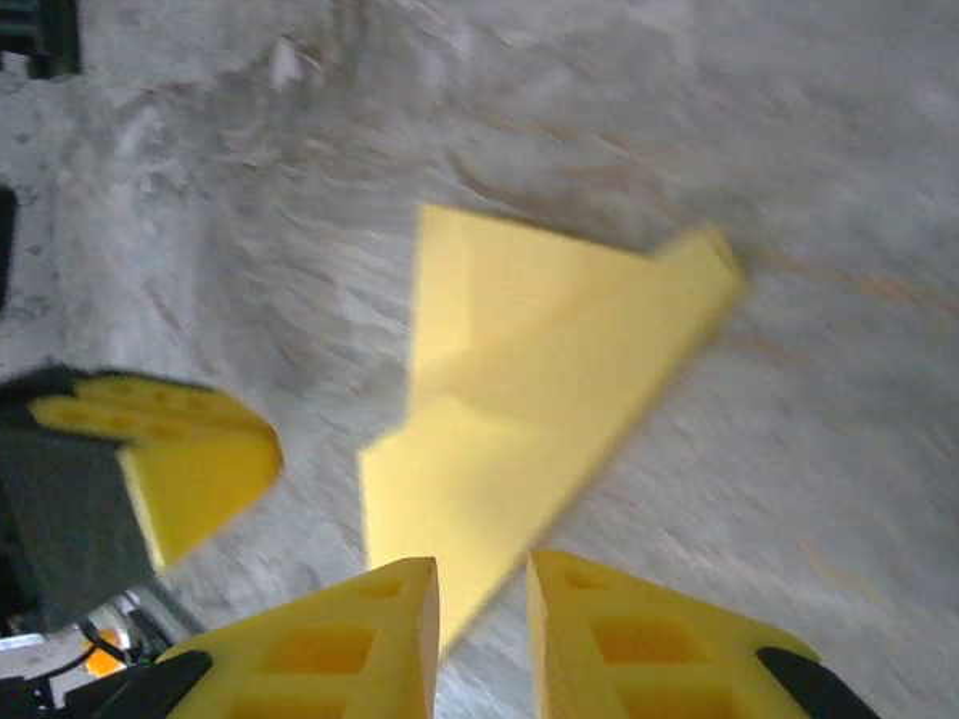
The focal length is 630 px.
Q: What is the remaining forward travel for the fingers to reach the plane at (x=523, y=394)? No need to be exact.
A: 7 cm.
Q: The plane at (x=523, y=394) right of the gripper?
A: Yep.
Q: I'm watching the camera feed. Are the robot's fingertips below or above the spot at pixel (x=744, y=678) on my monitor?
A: Above.
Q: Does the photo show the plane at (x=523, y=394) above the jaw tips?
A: Yep.
